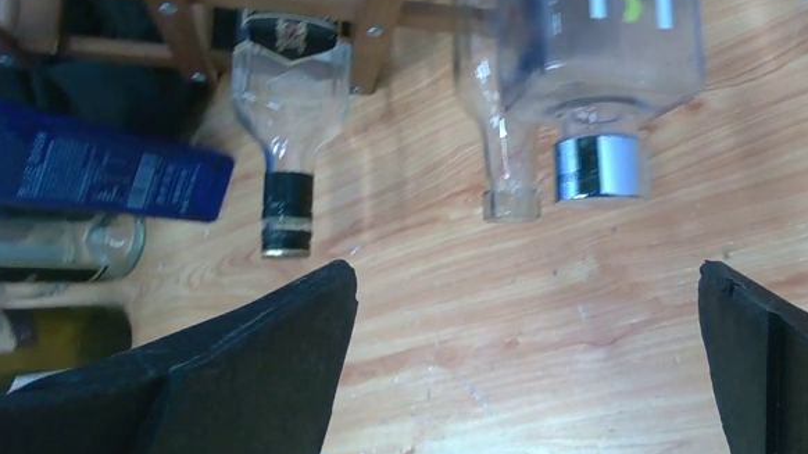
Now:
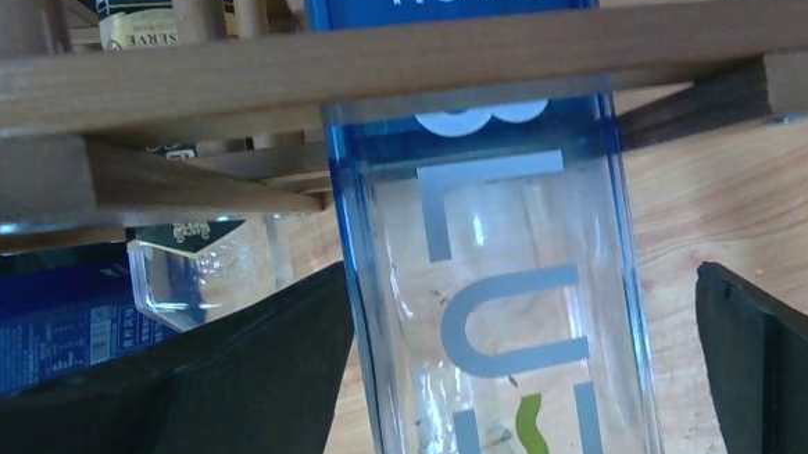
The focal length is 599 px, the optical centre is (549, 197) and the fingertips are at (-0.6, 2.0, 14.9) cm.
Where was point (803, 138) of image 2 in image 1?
[774, 13]
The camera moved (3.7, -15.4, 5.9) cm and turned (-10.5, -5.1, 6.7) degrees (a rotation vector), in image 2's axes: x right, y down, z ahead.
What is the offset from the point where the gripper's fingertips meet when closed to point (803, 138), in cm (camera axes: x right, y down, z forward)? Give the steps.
Match in image 1: (774, 13)
Lens distortion: small
Corrected for the turn = (774, 13) rotated by (10.5, 5.1, -6.7) degrees = (826, -159)
Shift in y = -159 - 138 = -297 px
Pixels from centre = -159 - 197 = -356 px
Depth = (focal length * move down - pixels from centre * move ahead) / shift = (599 * (-15.4) - (-356) * 5.9) / (-297) = (-9224.6 - (-2100.4)) / (-297) = -7124.2 / (-297) = 24.0 cm
Right of the camera = (x - centre x) * depth / focal length = (803 - 549) * 24.0 / 599 = 10.2 cm
Down from the camera = (y - centre y) * depth / focal length = (138 - 197) * 24.0 / 599 = -2.4 cm
Offset = (right, down, depth) - fingertips = (10.2, -2.4, 24.0) - (-0.6, 2.0, 14.9) = (10.8, -4.4, 9.1) cm
Between the fingers? no
